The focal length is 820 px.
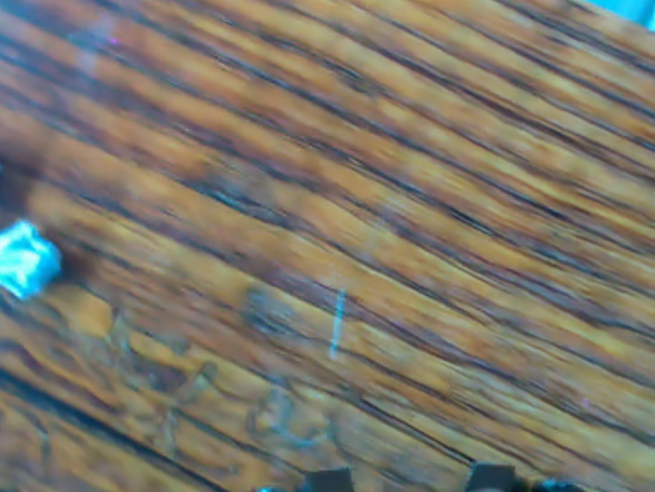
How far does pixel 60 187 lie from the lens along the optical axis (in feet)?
1.361

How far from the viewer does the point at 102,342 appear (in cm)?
42.0

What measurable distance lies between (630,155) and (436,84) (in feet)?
0.329

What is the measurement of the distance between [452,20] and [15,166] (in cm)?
22.1

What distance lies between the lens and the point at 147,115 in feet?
1.336

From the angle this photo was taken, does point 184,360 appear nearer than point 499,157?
No

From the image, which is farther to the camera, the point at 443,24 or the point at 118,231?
the point at 118,231

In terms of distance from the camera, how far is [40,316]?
422mm

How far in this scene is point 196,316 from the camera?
414mm

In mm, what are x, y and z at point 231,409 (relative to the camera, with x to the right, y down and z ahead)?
(-47, 81, 417)

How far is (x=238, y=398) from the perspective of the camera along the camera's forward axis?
41.6 centimetres

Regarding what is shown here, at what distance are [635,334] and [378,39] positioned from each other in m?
0.192

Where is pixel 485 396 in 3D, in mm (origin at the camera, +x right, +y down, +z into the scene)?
(79, 75, 403)

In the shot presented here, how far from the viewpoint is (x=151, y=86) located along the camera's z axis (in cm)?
40.6

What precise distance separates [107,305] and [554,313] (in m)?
0.219

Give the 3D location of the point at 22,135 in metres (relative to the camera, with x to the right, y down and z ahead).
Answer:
(-0.144, -0.053, 0.414)

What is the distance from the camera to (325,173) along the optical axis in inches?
15.79

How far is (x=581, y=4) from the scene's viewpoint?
38.1 cm

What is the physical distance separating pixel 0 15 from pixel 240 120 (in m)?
0.121

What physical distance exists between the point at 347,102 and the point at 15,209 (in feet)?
0.551
